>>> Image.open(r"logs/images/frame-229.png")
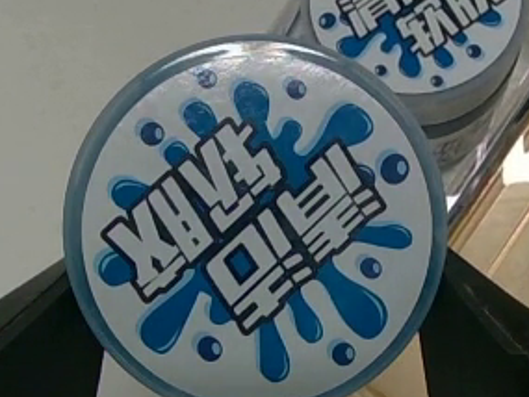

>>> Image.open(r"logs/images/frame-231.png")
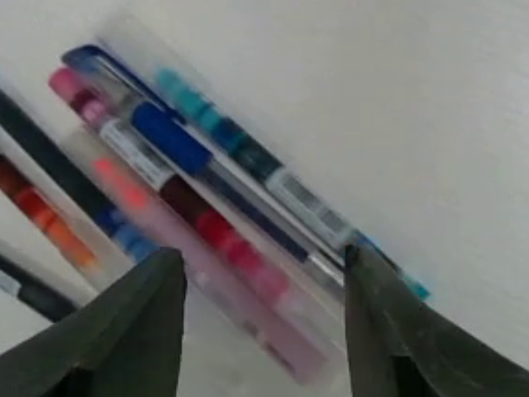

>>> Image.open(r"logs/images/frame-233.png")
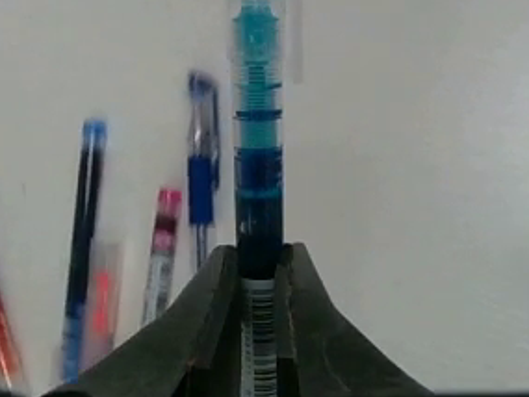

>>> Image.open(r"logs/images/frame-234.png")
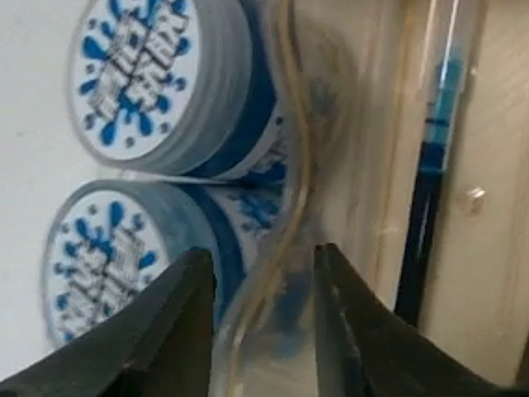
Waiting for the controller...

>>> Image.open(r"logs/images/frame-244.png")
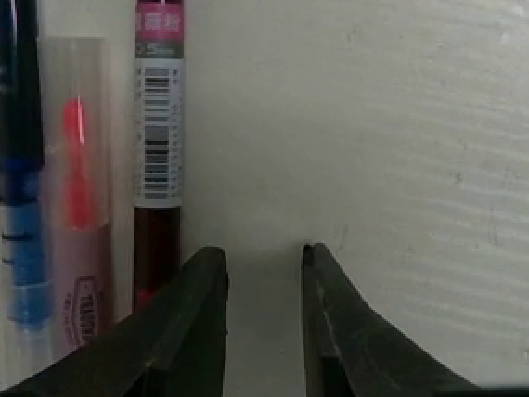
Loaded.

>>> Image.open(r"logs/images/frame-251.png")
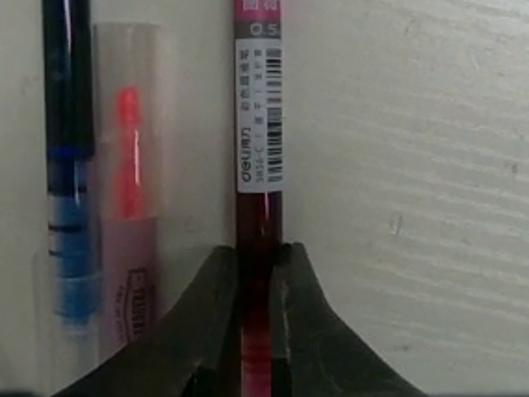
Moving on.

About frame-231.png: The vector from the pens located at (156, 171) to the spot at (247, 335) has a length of 2.4 inches.
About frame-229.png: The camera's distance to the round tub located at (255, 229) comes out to 4.7 inches.
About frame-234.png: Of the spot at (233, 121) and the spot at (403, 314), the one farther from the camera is the spot at (403, 314).
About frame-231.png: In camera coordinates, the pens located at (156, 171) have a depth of 9.4 inches.
